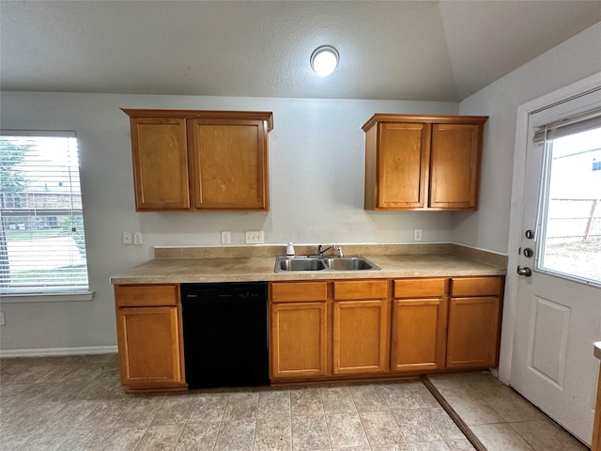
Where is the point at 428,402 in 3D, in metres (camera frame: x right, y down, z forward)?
(0.92, 1.27, 1.80)

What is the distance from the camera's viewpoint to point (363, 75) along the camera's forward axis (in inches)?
84.4

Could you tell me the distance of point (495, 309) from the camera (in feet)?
6.58

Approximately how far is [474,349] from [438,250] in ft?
3.07

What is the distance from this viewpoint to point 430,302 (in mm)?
1968

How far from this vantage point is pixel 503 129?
200 centimetres

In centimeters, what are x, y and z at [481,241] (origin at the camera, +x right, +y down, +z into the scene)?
(161, 14, 223)

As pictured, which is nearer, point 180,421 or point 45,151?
point 180,421

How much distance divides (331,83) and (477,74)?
1189 mm

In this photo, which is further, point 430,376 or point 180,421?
point 430,376

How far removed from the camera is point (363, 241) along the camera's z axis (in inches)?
100

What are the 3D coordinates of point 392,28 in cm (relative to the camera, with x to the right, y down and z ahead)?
(65, -139, 177)

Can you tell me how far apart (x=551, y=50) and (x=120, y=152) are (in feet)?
11.2

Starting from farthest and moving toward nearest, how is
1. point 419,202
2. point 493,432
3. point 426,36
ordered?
point 419,202
point 426,36
point 493,432

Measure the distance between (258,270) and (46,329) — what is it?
2212 millimetres

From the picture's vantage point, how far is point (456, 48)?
6.13 feet

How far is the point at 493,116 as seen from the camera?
2.10m

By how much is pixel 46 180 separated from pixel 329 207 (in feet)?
8.58

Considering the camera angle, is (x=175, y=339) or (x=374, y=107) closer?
(x=175, y=339)

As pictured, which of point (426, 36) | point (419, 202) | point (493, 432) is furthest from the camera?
point (419, 202)

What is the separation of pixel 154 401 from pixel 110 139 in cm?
224

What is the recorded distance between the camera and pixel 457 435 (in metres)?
1.53

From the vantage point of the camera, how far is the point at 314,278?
1889mm
